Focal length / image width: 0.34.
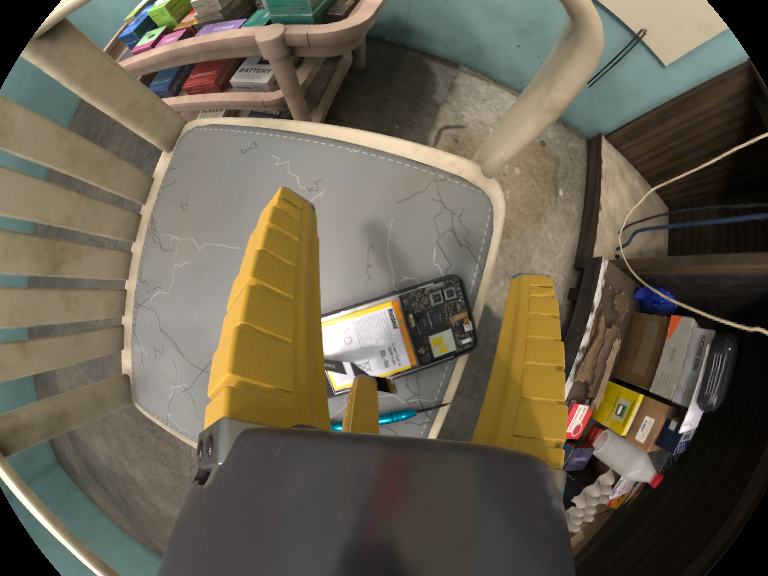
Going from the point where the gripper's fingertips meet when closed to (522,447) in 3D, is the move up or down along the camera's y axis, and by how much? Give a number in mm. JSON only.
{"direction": "down", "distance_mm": 31}

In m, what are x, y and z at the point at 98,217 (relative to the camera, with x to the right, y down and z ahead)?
(-0.313, -0.077, 0.153)

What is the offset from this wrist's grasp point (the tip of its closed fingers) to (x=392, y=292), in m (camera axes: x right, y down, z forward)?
(0.001, -0.004, 0.090)

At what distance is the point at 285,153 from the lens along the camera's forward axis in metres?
0.219

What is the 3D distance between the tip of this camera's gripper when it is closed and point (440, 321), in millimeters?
107

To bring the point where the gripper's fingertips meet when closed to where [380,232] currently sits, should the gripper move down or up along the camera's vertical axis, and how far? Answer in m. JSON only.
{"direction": "up", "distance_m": 0.057}

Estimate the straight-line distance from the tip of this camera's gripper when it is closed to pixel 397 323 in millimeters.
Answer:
92

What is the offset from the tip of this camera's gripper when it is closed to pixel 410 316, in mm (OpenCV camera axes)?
(15, 16, 81)

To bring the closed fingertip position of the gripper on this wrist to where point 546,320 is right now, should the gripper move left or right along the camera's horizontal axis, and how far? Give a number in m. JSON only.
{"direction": "right", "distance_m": 0.054}

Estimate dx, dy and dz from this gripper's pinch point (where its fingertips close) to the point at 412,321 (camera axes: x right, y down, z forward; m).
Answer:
(0.017, 0.020, 0.080)

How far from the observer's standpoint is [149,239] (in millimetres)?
210

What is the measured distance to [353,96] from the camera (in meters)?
0.630

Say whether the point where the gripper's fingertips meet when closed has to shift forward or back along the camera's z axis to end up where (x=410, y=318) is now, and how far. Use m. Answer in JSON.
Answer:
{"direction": "forward", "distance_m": 0.083}

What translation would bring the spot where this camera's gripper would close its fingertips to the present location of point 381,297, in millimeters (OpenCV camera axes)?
(-9, 1, 87)

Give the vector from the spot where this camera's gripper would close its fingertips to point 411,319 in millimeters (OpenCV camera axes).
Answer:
(16, 19, 81)

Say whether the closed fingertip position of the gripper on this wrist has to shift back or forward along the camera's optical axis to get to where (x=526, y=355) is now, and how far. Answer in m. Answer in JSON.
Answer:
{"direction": "back", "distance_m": 0.062}

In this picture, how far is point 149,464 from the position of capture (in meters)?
0.612
